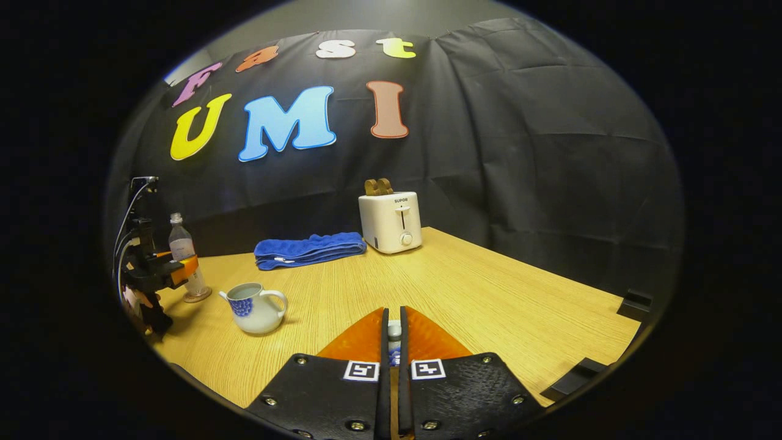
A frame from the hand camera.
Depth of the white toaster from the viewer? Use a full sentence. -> The white toaster lies at roughly 480 mm from the camera.
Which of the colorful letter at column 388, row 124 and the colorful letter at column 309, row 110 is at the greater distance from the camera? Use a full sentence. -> Between the colorful letter at column 388, row 124 and the colorful letter at column 309, row 110, the one lying at greater depth is the colorful letter at column 388, row 124.
